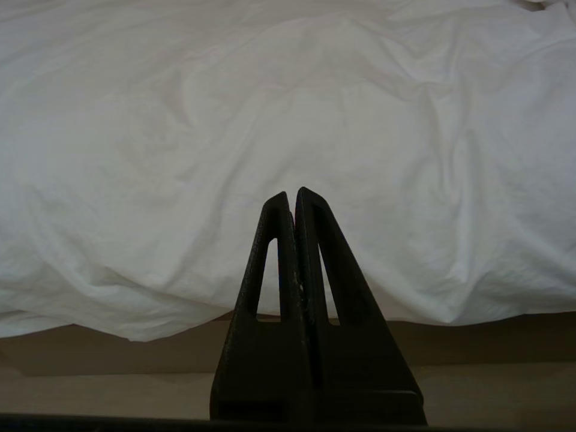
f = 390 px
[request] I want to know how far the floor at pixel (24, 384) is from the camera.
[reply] 762 mm
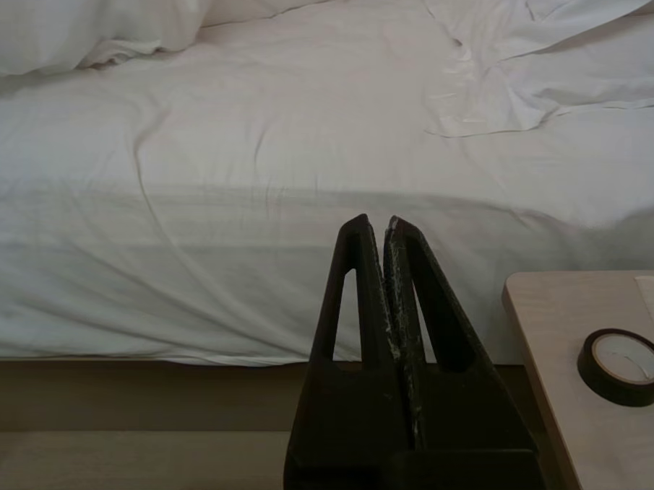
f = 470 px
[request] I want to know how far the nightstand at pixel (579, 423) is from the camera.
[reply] 300 mm
